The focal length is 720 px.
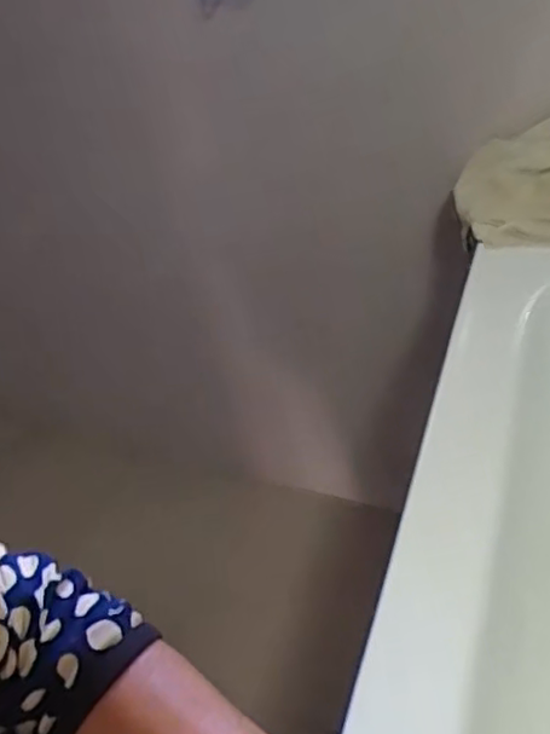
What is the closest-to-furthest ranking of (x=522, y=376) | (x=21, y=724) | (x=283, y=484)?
1. (x=21, y=724)
2. (x=522, y=376)
3. (x=283, y=484)

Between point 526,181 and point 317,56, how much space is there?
1.092ft

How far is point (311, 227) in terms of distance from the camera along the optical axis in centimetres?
116.6

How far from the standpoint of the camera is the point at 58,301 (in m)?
1.553

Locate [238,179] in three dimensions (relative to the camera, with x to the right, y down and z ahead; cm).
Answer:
(-5.9, -30.4, 114.7)

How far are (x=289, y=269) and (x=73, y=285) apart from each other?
1.706 ft

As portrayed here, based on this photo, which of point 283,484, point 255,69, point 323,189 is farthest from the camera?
point 283,484

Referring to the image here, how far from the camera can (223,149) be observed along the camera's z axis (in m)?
1.095

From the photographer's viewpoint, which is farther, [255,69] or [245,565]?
[245,565]

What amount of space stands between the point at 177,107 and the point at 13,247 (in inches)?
24.58

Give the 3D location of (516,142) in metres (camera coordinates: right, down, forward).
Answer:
(0.254, -0.236, 0.732)

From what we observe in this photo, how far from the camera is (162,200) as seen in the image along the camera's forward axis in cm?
128.6

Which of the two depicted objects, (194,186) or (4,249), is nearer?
(194,186)

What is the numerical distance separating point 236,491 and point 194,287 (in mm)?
435

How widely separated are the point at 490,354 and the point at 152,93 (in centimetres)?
67.9

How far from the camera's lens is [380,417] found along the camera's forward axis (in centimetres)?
134.3

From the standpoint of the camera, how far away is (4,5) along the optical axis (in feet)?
3.256

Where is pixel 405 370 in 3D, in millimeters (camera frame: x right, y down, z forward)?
(229, 4, 1271)

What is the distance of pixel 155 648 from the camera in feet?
1.125

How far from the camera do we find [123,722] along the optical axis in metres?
0.320

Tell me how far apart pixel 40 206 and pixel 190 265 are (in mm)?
342

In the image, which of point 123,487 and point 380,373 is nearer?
point 380,373

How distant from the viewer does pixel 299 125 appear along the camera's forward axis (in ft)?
3.294
